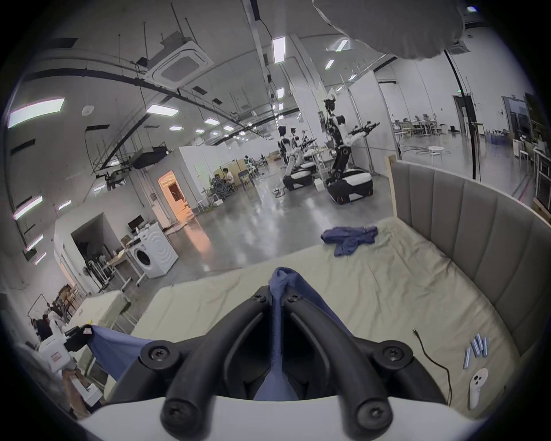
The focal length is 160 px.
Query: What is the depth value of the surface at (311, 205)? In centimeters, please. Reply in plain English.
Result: Looking through the camera, the surface at (311, 205) is about 283.9 cm away.
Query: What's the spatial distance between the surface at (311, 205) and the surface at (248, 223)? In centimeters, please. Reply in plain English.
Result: From the surface at (311, 205) to the surface at (248, 223) it is 127.7 cm.
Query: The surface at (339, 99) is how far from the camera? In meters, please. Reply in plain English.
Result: In camera coordinates, the surface at (339, 99) has a depth of 2.739 m.
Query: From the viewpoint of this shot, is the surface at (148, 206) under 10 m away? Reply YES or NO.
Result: YES.
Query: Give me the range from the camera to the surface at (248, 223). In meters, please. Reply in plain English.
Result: The surface at (248, 223) appears at a camera distance of 3.206 m.
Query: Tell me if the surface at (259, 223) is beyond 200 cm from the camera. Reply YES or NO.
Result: YES.
